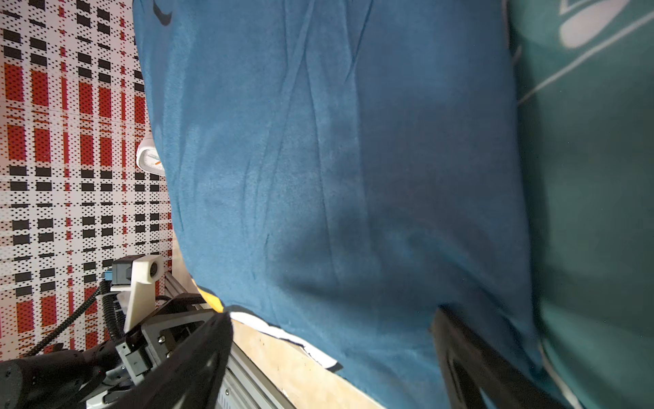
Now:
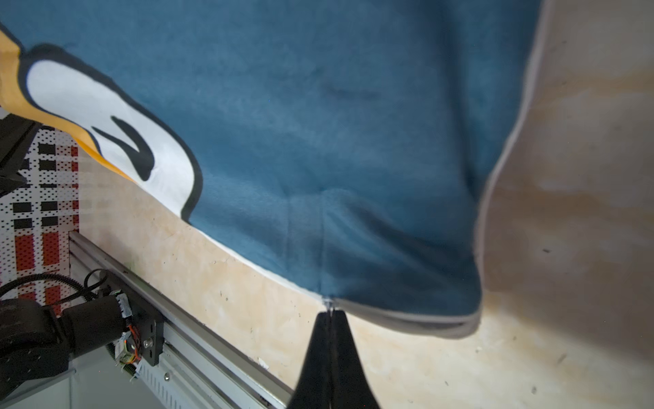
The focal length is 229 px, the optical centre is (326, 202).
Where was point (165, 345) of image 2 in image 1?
[226, 368]
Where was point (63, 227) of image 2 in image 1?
[161, 271]
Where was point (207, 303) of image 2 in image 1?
[251, 344]
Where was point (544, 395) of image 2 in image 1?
out of view
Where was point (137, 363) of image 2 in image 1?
hidden
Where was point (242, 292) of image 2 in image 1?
[272, 341]
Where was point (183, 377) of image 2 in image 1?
[237, 394]
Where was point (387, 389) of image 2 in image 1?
out of view
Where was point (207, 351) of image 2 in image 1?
[252, 378]
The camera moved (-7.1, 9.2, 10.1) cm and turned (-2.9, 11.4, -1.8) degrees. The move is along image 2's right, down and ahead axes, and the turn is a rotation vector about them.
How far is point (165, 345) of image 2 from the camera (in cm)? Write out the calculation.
In image 1: (226, 368)
Lens distortion: small, but non-square pixels can throw off triangulation
Depth by eye ≈ 31.0 cm
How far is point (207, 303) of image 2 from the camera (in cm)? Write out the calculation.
In image 1: (251, 344)
Lens distortion: small, but non-square pixels can throw off triangulation
Depth by eye ≈ 26.8 cm
